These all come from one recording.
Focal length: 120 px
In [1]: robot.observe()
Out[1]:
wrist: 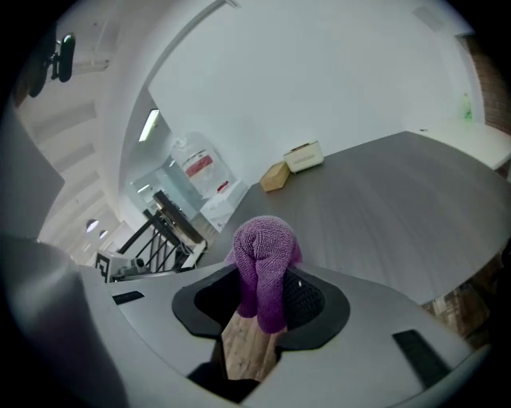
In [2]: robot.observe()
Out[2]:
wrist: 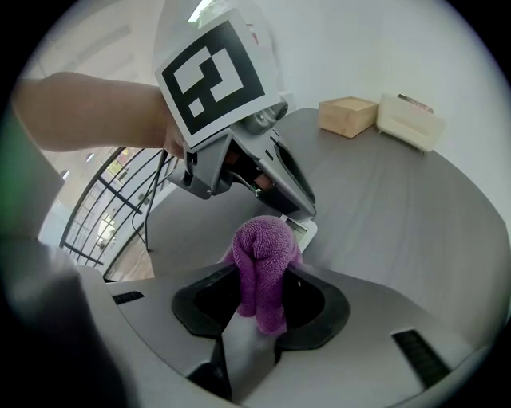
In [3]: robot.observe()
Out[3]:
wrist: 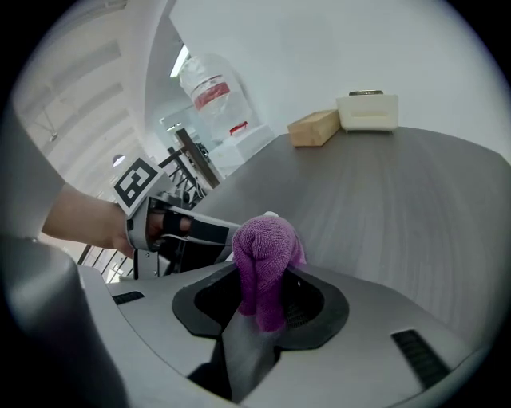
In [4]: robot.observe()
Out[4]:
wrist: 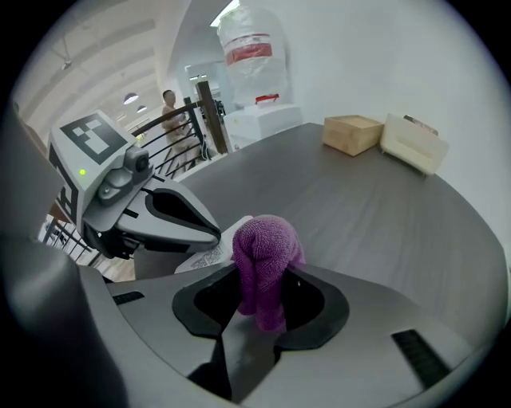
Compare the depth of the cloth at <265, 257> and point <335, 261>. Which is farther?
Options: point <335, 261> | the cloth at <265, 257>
point <335, 261>
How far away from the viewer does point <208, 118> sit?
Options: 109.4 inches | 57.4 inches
57.4 inches
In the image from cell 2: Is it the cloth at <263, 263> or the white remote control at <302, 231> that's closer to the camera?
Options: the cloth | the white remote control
the cloth
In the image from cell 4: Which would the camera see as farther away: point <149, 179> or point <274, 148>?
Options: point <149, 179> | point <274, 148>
point <274, 148>
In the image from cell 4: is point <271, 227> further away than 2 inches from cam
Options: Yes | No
Yes
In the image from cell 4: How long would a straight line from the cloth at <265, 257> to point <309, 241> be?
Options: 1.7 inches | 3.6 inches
3.6 inches
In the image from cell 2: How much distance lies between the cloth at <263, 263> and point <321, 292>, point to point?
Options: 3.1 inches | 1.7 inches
1.7 inches
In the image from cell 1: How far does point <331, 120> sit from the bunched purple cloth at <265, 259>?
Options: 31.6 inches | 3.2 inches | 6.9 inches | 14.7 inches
31.6 inches
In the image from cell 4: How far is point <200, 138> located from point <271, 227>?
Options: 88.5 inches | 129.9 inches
88.5 inches
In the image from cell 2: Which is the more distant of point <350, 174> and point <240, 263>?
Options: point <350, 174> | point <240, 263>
point <350, 174>
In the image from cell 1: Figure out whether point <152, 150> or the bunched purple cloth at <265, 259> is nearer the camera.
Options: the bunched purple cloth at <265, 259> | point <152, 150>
the bunched purple cloth at <265, 259>
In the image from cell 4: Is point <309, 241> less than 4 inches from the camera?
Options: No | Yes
No
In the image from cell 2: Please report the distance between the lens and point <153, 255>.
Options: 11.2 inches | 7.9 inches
7.9 inches
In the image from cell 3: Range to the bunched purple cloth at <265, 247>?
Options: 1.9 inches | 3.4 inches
3.4 inches
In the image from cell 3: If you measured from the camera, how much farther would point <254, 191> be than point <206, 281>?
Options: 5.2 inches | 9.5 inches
9.5 inches
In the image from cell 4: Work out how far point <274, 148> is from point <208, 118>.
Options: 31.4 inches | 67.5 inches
67.5 inches
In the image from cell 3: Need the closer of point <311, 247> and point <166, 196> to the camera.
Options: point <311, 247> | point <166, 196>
point <166, 196>
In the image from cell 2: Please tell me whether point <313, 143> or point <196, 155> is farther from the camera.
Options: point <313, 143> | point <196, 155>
point <313, 143>
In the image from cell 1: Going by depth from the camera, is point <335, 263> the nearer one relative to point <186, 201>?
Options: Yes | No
Yes
